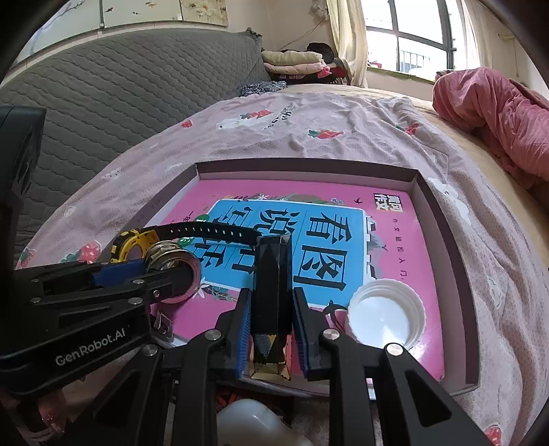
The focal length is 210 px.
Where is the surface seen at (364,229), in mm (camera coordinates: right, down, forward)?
(83, -10, 178)

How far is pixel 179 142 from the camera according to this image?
1.513 ft

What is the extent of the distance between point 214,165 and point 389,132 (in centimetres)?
38.8

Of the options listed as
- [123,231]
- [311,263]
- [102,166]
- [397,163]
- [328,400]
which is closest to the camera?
[328,400]

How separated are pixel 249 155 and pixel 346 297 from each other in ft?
0.961

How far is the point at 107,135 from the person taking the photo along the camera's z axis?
47.1 cm

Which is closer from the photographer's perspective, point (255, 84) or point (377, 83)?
point (255, 84)

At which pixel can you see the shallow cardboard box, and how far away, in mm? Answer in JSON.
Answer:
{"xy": [434, 210], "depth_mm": 152}

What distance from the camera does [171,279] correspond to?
0.120 meters

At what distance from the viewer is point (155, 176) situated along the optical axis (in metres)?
0.335

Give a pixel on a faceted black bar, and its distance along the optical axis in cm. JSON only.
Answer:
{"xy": [273, 274], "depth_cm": 10.9}

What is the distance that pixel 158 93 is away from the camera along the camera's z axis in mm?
611

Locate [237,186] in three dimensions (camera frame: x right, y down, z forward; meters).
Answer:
(-0.045, -0.070, 0.264)

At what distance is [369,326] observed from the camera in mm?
105

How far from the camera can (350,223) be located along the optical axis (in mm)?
185

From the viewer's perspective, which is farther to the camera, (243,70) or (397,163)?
(243,70)

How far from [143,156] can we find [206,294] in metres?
0.475

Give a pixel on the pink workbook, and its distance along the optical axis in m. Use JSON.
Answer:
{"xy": [422, 247], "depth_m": 0.149}

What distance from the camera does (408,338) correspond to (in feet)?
0.299

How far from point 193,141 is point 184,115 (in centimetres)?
49.9
